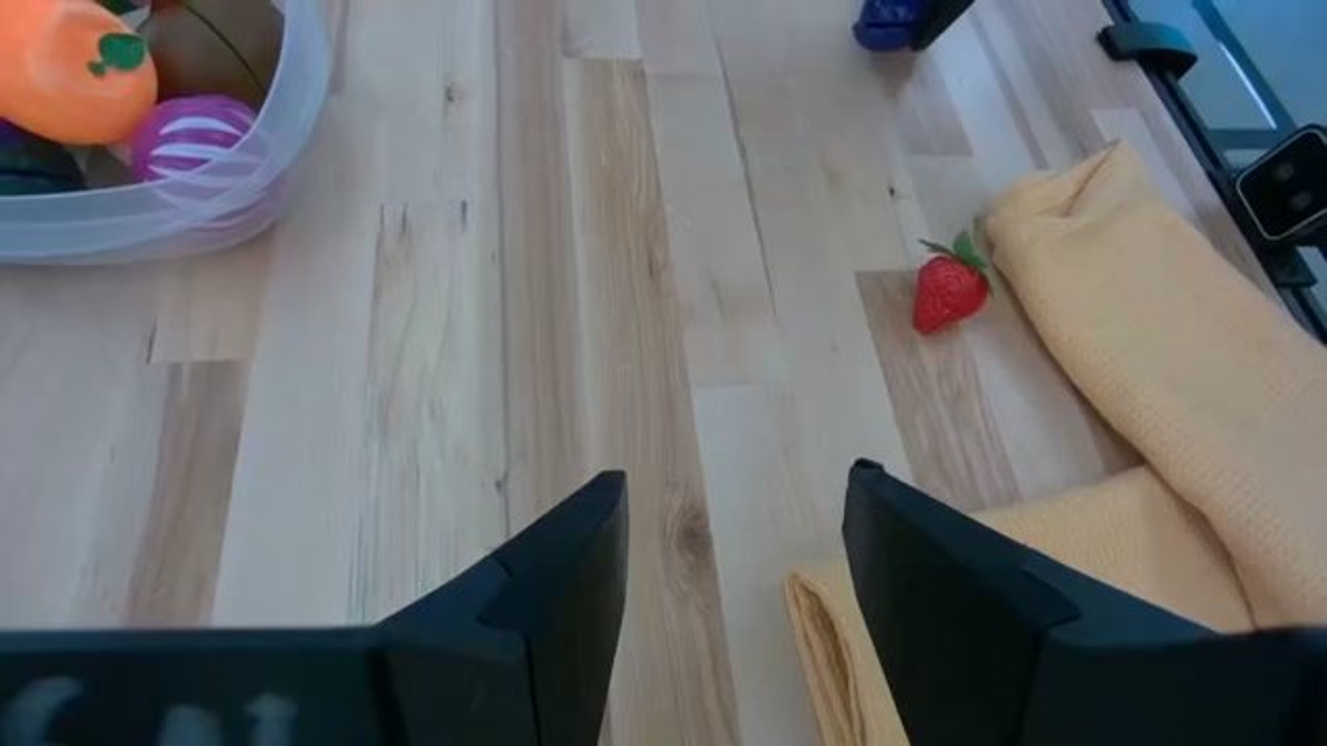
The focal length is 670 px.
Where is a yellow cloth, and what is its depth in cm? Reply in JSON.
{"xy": [1191, 361], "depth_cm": 29.8}
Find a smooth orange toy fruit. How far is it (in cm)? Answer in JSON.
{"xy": [75, 63], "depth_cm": 23.3}
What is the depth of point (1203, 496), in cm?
26.4
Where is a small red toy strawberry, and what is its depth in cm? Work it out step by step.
Position in the image: (950, 278)
Edge pixels: (918, 289), (984, 273)
Size in pixels = √((984 − 918)² + (289 − 273)²) = 68 px
Actual size ≈ 2.8 cm
Distance from the camera = focal length × actual size / size in pixels = 670 × 2.8 / 68 = 27.6 cm
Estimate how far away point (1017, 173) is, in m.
0.365
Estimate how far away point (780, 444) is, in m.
0.278
